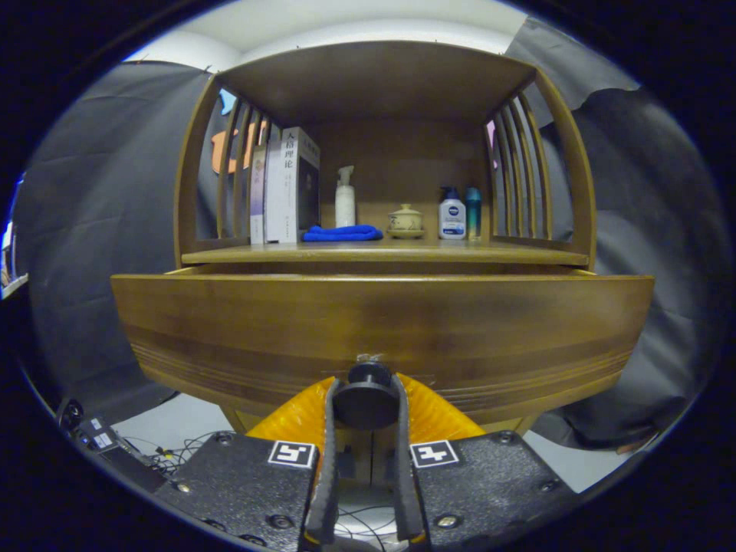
Q1. Where in the image can you see a black knob?
A1. column 363, row 399

Q2. distance from camera to the drawer @ column 378, row 322? In m, please.
A2. Somewhere near 0.133 meters.

